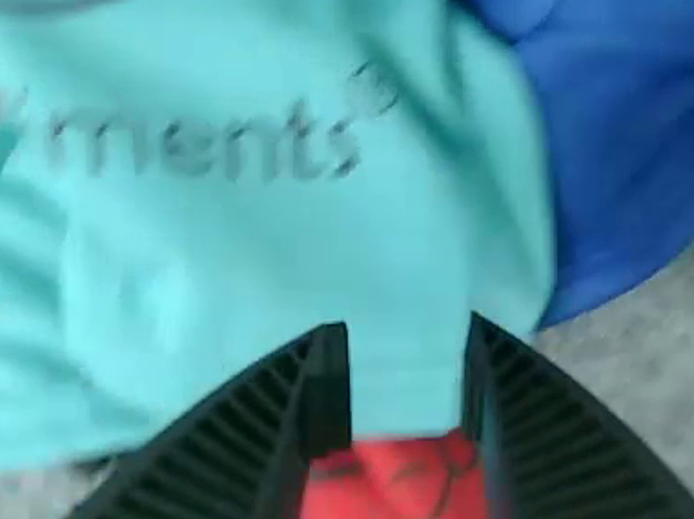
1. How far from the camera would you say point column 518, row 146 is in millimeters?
204 millimetres
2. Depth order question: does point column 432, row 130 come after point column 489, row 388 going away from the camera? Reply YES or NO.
YES
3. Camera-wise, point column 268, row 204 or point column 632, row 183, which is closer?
Point column 268, row 204
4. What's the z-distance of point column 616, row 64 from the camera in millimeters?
194 millimetres
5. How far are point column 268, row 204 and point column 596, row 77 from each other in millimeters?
87 millimetres
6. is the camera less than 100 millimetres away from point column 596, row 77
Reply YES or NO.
NO
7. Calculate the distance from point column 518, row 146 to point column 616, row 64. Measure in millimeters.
31 millimetres
